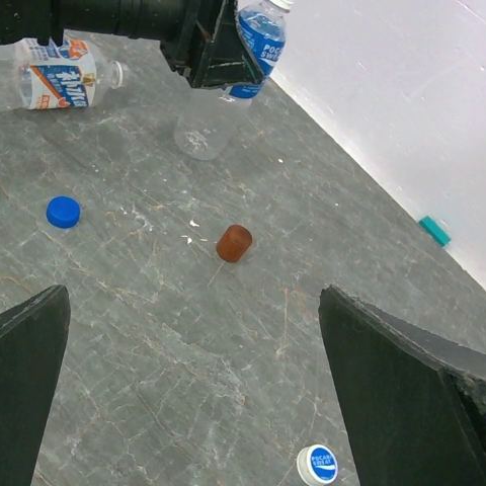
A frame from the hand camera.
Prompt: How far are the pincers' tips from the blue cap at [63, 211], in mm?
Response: 288

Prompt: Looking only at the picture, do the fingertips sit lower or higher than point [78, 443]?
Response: higher

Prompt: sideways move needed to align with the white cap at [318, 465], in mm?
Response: right 98

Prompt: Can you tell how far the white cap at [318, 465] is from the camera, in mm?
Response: 348

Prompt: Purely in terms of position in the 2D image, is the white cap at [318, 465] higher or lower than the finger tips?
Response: lower

